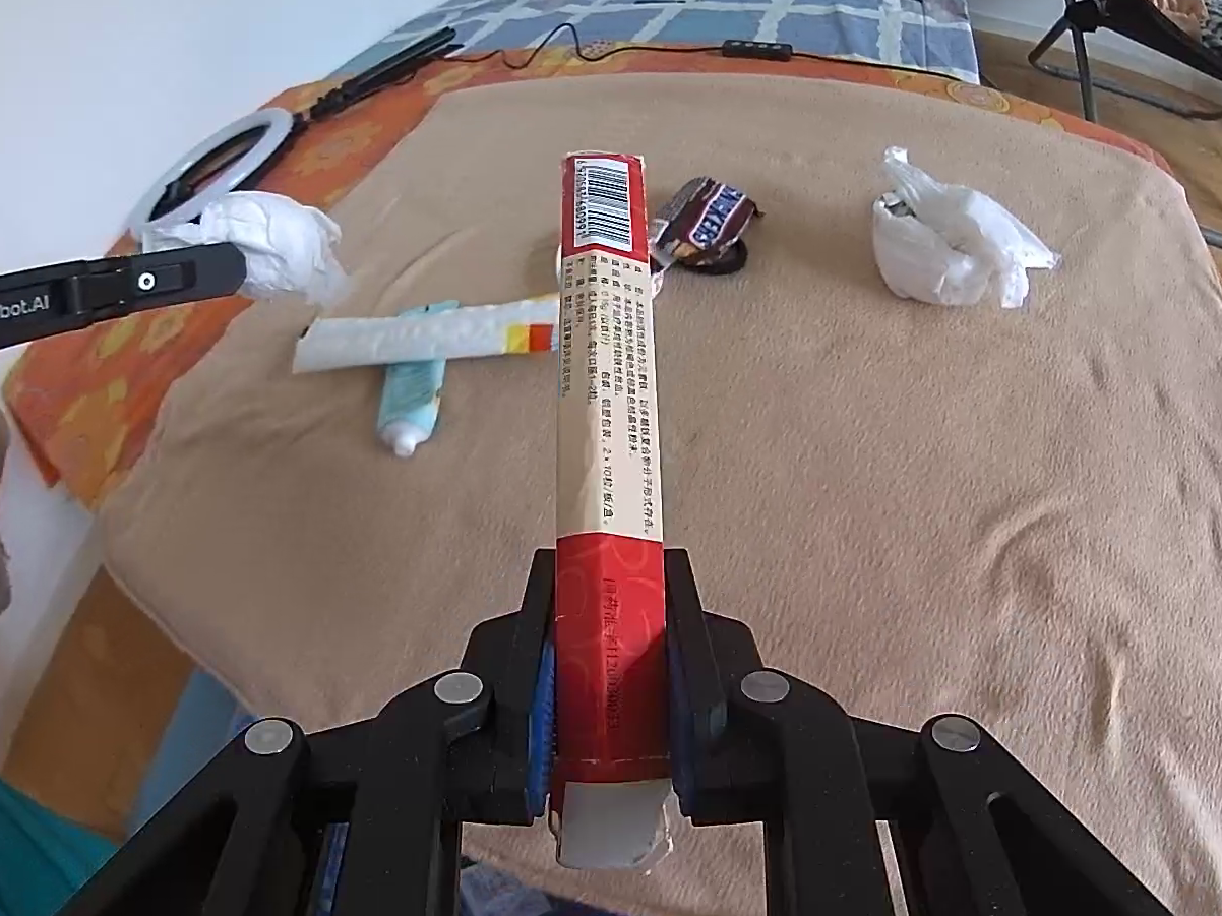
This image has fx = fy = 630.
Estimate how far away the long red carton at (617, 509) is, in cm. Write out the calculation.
Actual size ≈ 1.7 cm
Opposite edges: (556, 510), (660, 509)
Apparent size = √((660 - 556)² + (510 - 509)²) = 104 px
Distance from the camera = focal length × actual size / apparent size = 630 × 1.7 / 104 = 10.3 cm
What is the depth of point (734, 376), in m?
0.283
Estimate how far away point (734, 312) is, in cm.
30.7
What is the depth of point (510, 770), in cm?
6.4
